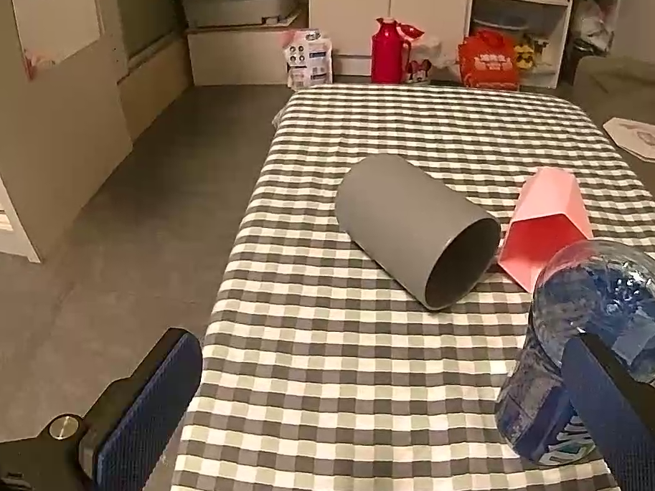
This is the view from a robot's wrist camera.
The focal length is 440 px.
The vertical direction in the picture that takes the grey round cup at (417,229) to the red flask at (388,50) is up.
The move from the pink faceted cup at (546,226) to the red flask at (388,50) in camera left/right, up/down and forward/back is 8 cm left, 59 cm up and 127 cm forward.
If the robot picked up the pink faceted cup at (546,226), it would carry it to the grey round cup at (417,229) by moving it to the left in the frame.
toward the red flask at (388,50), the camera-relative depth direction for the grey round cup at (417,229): farther
